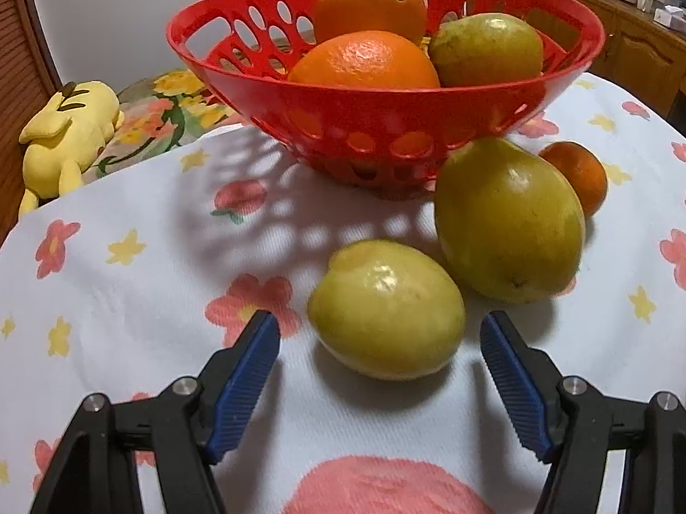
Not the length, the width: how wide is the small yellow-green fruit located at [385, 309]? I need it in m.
0.050
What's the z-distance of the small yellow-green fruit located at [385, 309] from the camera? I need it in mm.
99
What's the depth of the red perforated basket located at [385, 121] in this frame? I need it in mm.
114
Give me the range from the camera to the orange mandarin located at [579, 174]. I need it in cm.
15.2
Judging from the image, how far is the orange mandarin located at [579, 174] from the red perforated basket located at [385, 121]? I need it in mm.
105
